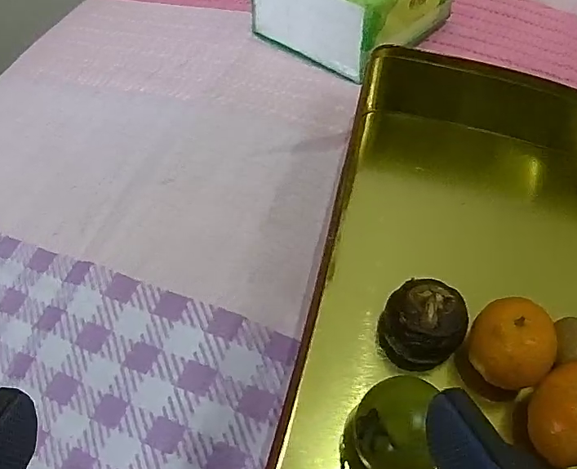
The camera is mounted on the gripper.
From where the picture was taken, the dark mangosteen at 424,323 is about 7.4 inches away.
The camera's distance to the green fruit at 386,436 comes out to 6.1 inches.
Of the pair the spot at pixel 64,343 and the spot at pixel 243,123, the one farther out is the spot at pixel 243,123.
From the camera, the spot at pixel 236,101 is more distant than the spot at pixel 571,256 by 2.6 inches.
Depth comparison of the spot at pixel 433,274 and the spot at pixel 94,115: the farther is the spot at pixel 94,115.
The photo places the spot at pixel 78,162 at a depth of 10.6 inches.
